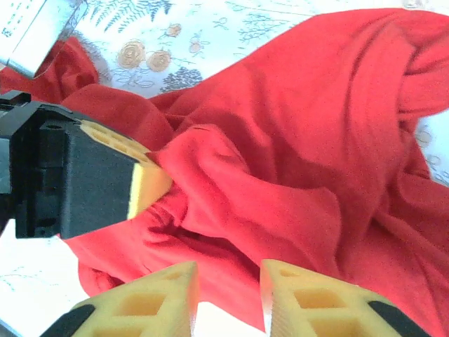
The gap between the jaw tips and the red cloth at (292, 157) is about 13 centimeters.
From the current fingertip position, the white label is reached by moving 8 centimeters to the left, 8 centimeters up and 6 centimeters forward.
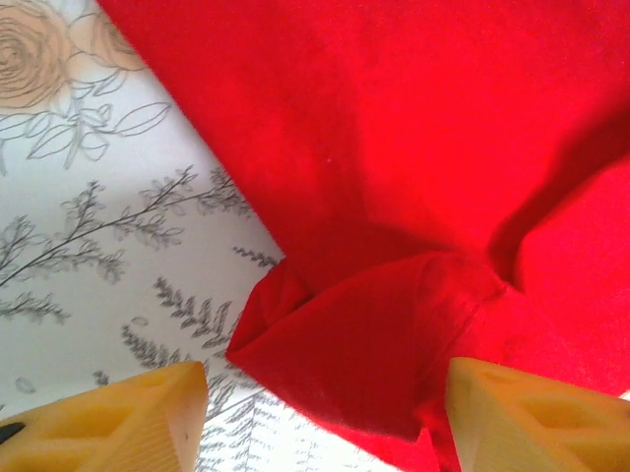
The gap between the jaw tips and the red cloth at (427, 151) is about 9 centimeters.
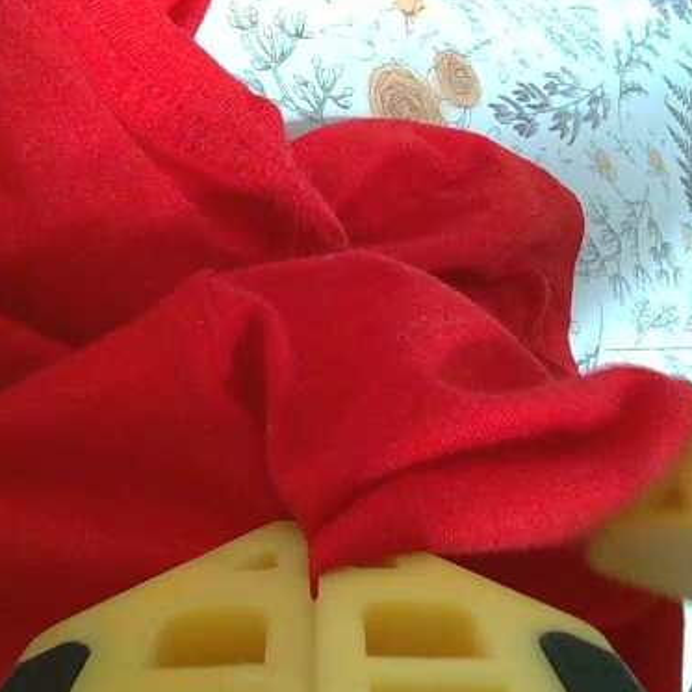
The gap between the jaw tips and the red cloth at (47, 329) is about 7 centimeters.
